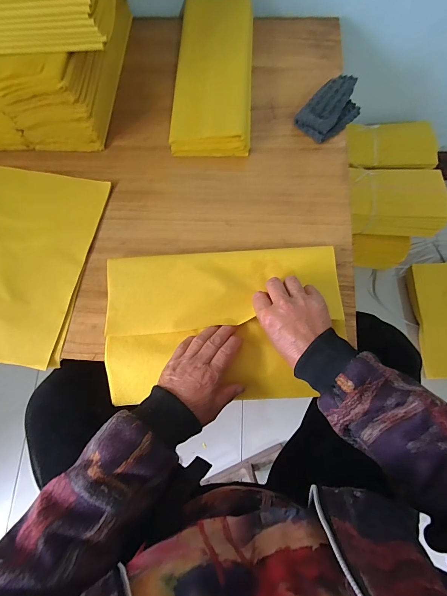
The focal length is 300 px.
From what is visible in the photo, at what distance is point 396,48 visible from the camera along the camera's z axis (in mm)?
722

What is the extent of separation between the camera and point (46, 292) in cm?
43.7

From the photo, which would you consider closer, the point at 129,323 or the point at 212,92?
the point at 129,323

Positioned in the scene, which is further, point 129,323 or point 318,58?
point 318,58

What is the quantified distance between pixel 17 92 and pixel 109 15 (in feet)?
0.54

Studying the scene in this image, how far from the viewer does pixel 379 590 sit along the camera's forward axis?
0.587 ft

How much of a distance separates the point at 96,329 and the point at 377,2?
2.979 ft

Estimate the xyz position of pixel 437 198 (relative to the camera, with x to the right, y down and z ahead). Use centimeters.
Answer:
(46.7, -21.7, 65.3)

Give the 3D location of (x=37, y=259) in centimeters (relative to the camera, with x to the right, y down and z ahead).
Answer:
(-27.6, -5.7, 44.8)

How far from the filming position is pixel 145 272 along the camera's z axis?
1.381 feet

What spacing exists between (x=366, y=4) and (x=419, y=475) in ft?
3.04

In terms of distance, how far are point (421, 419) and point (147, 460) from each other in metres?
0.26

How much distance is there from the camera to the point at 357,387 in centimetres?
28.6

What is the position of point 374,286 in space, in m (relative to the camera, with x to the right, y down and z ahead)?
(0.449, -0.033, 0.887)

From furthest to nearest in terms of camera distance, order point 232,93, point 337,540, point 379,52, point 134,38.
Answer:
point 379,52 → point 134,38 → point 232,93 → point 337,540

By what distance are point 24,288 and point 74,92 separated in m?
0.28

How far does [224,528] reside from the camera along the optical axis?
282mm

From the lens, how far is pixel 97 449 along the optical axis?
11.47 inches

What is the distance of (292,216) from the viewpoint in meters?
0.45

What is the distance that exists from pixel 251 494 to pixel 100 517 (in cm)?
15.7

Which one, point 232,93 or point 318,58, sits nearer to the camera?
point 232,93

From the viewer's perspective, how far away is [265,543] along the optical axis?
25.8 cm

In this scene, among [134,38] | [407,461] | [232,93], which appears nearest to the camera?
[407,461]
